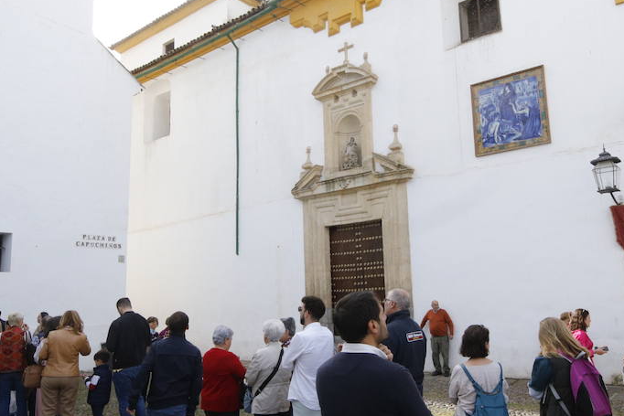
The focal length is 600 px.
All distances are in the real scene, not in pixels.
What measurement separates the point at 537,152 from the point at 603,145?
122 centimetres

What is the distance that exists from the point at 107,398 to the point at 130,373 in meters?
0.73

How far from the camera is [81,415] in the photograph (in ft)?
30.5

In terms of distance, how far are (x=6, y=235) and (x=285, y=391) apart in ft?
32.9

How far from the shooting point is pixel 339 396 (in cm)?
254

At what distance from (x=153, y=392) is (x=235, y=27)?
14454 millimetres

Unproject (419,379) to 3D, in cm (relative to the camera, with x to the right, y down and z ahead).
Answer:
(91, 144, 501)

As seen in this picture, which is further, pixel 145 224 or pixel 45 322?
pixel 145 224

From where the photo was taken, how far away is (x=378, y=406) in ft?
8.09

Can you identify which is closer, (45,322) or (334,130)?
(45,322)

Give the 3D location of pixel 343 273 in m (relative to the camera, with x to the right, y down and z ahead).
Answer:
(0.79, 1.59, 14.50)

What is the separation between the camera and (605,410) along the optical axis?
373cm

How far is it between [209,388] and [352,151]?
967 centimetres

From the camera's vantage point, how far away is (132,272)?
19.9m

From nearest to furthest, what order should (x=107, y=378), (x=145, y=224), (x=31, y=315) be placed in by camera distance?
(x=107, y=378), (x=31, y=315), (x=145, y=224)

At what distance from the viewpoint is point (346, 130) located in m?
14.9

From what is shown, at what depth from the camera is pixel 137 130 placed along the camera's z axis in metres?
21.2

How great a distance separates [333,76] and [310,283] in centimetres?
522

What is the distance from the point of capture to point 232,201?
17.1 meters

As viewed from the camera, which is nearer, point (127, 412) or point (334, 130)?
point (127, 412)

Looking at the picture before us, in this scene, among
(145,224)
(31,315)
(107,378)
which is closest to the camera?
(107,378)

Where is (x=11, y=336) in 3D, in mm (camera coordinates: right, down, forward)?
(-3646, 1566, 7448)

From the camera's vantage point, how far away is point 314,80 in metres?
15.6
